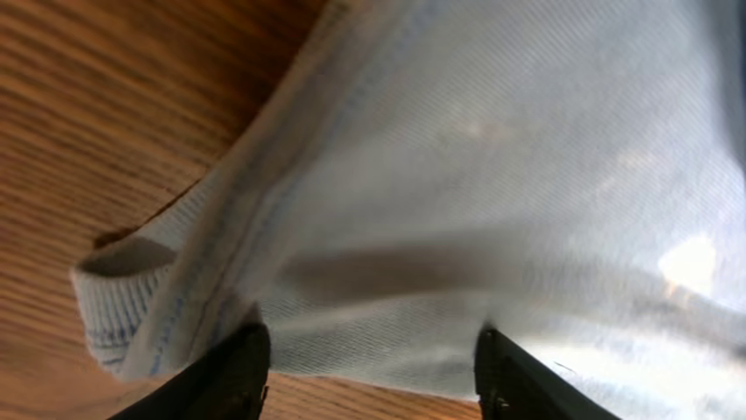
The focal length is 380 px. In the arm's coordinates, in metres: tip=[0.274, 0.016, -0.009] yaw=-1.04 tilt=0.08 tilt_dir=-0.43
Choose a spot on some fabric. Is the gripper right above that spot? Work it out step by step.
Fabric: at (480, 173)
Spot straight below the gripper: (369, 333)
Gap right in the picture ≈ 0.024 m
Gap up in the picture ≈ 0.044 m
Picture right, in the arm's axes = (cos(yaw), sin(yaw)) = (cos(-1.04), sin(-1.04)) = (0.506, -0.862)
Picture up, in the arm's axes = (-sin(yaw), cos(yaw)) = (0.862, 0.506)
Move = gap right · picture right + gap up · picture up = 0.024 · (0.506, -0.862) + 0.044 · (0.862, 0.506) = (0.050, 0.002) m
New position = tip + move = (0.274, 0.016) + (0.050, 0.002) = (0.324, 0.018) m
Length of the move = √(0.050² + 0.002²) = 0.050 m
Lined up (within 0.02 m)? 0.050 ≥ 0.02, so no
